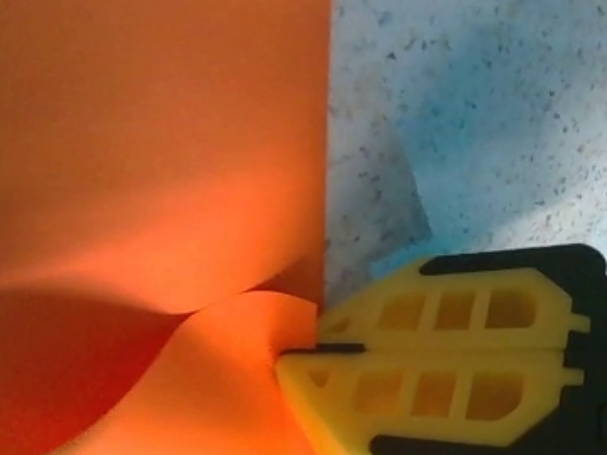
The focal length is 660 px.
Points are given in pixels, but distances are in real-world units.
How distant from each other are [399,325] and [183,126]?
0.06 meters

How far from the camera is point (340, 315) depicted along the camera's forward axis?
14.7cm

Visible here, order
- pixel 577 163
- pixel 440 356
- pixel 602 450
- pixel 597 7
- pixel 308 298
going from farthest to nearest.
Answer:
pixel 577 163, pixel 597 7, pixel 308 298, pixel 440 356, pixel 602 450

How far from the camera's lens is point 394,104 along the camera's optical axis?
14.6cm

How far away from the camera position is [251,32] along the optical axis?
119 mm

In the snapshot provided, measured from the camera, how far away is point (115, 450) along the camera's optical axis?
5.00 inches

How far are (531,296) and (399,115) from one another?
0.05 metres

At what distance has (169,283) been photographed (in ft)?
0.41

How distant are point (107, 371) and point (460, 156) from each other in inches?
3.90

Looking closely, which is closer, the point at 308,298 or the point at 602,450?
the point at 602,450

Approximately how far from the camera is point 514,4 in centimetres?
16.0

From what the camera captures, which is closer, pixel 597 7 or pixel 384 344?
pixel 384 344

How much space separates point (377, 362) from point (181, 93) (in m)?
0.06

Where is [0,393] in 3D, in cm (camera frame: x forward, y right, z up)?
(11.1, -5.1, -2.8)

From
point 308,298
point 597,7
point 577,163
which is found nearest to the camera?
point 308,298

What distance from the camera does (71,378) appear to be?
11.9 centimetres

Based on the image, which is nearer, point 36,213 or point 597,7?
point 36,213

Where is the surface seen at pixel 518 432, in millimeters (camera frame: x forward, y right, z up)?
(107, 36, -34)

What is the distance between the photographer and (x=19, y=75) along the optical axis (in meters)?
0.10

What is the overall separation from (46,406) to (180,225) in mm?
40

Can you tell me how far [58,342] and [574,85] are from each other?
6.02 inches

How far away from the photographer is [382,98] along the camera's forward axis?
0.14m

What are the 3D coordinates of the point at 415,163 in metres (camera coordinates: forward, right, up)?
(0.158, 0.027, 0.015)
